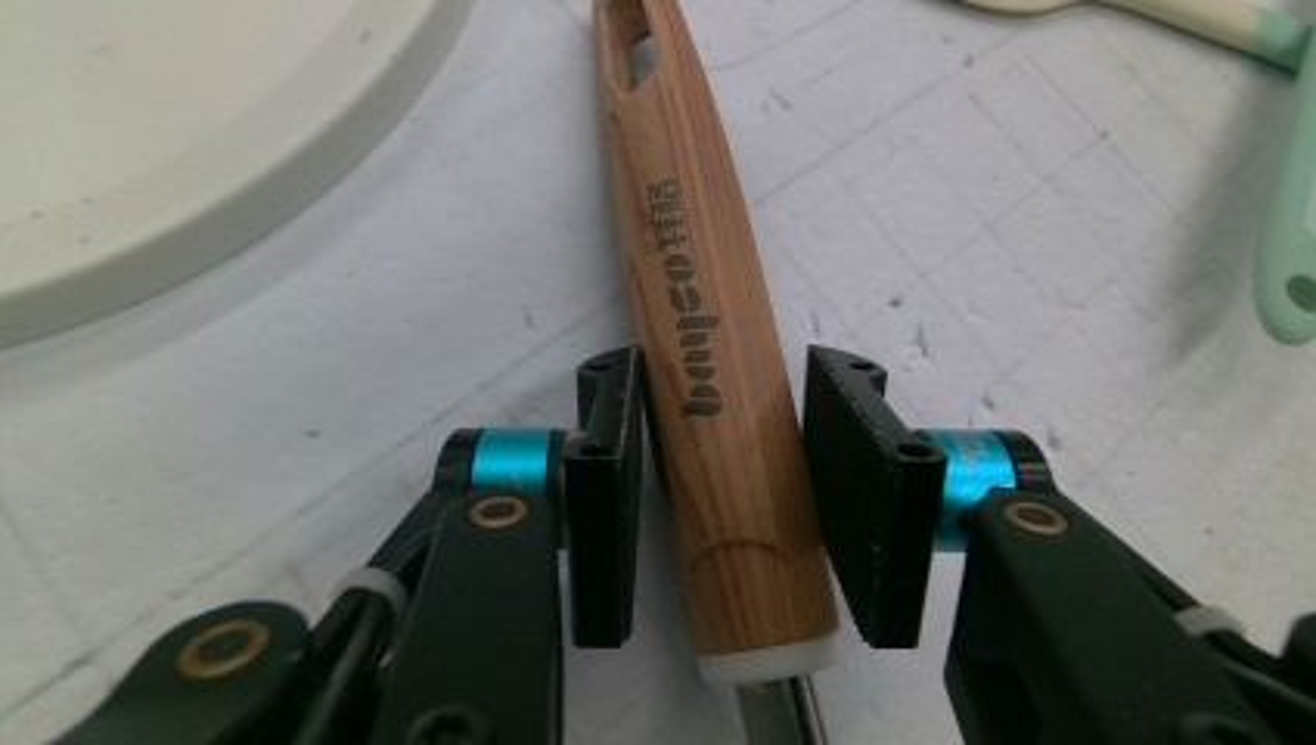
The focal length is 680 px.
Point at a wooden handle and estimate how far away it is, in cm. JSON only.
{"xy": [761, 603], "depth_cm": 8.2}
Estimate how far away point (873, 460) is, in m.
0.073
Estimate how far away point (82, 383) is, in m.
0.104
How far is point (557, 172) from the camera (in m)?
0.125
